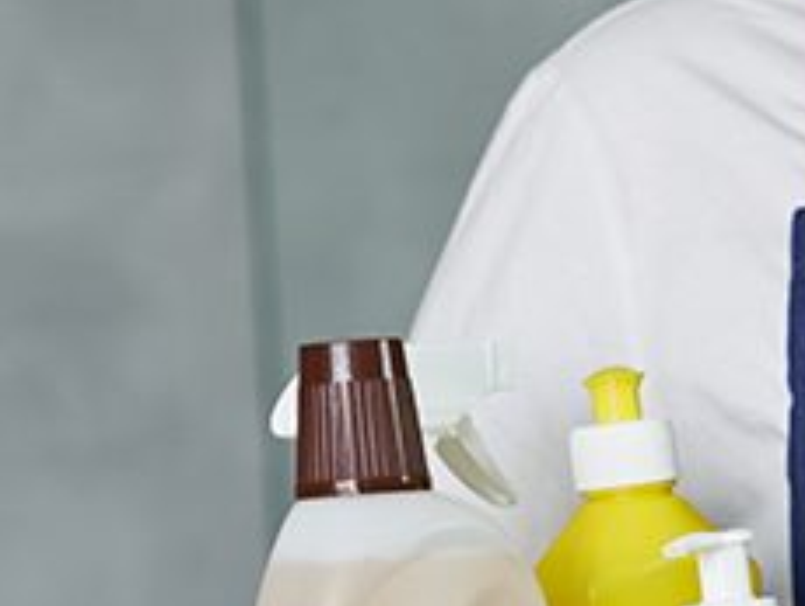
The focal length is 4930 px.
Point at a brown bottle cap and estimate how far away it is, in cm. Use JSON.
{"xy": [358, 422], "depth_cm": 166.8}
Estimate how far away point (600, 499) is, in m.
1.799
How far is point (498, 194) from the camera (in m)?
1.980
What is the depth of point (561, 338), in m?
1.952
